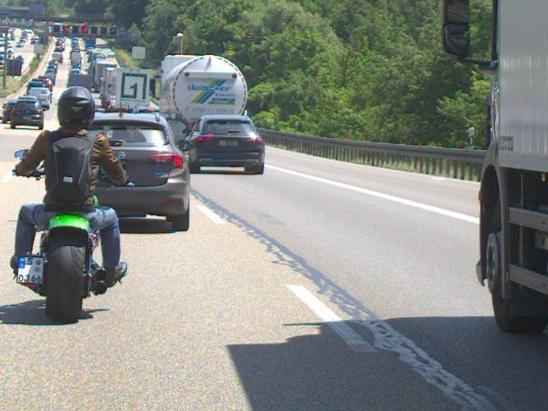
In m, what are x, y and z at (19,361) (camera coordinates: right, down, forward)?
(-1.53, 0.93, 14.92)

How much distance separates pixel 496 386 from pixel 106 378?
7.25 feet

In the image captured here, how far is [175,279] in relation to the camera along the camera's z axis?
74.0 ft

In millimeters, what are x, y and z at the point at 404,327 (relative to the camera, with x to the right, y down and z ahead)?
(934, 867, 17872)

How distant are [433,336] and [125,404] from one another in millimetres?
4684

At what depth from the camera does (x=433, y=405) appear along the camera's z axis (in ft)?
43.3

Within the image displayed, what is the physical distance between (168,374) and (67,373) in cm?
59

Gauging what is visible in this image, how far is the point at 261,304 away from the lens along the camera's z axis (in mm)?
19911

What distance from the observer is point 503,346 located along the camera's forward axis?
16.6 m

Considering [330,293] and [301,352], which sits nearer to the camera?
[301,352]

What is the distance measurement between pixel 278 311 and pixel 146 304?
1.14 meters

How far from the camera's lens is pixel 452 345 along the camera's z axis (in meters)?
16.6

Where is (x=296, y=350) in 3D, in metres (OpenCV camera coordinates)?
(0.15, 0.93, 16.07)

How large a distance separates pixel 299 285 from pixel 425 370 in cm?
732

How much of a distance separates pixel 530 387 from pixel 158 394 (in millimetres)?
2174

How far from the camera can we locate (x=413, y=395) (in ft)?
44.6

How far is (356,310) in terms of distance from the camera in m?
19.6

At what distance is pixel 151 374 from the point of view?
569 inches

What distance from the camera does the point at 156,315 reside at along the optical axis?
18.6 meters
